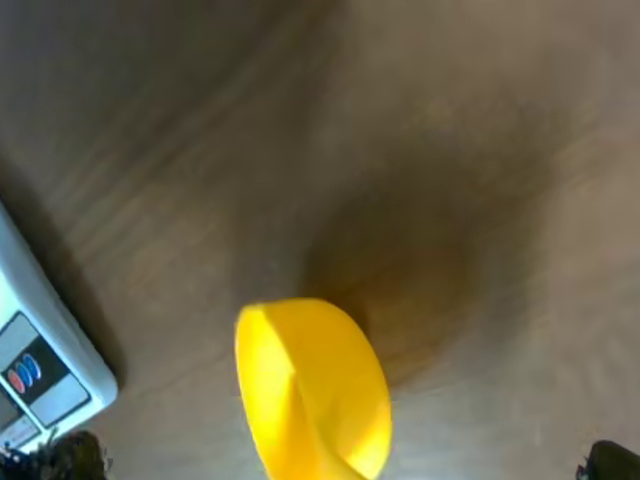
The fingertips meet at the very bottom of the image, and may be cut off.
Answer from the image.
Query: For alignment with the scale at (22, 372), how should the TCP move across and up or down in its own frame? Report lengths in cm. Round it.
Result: Shift 18 cm to the left and 9 cm down.
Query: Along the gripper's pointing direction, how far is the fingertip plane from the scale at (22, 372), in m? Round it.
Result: About 0.15 m.
